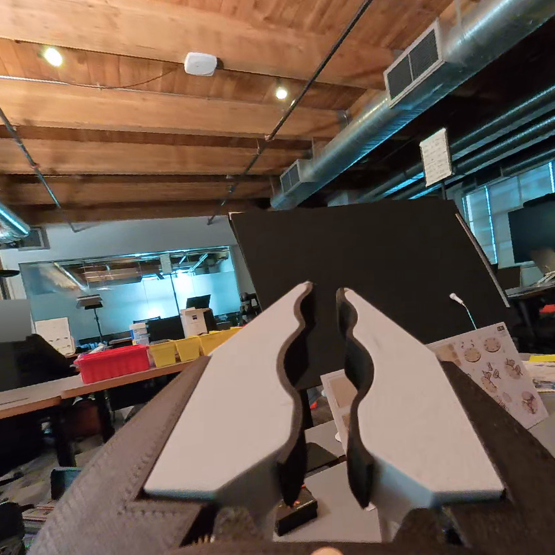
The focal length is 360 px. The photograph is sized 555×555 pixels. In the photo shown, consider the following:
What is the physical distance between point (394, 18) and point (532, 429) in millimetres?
4262

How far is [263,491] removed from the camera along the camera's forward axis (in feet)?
0.211

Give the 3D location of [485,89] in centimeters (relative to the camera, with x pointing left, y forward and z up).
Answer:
(-265.3, 456.7, 233.9)

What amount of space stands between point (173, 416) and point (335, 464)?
52.6 cm

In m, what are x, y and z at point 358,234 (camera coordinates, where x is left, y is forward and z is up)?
(-0.141, 0.608, 0.068)

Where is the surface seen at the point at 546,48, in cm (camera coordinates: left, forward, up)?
(-298.0, 393.1, 248.7)

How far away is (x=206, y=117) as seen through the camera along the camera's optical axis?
15.324ft

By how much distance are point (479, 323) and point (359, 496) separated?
59.6 centimetres

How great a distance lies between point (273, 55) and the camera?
3.665 metres

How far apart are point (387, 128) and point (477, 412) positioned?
4446 millimetres

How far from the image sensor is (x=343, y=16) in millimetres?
3653

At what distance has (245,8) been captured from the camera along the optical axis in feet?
11.449

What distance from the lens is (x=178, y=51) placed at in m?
3.397

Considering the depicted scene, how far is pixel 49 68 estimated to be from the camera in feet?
13.136

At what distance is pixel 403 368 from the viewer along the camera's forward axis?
8.6 centimetres

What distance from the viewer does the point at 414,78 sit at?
319.3 centimetres
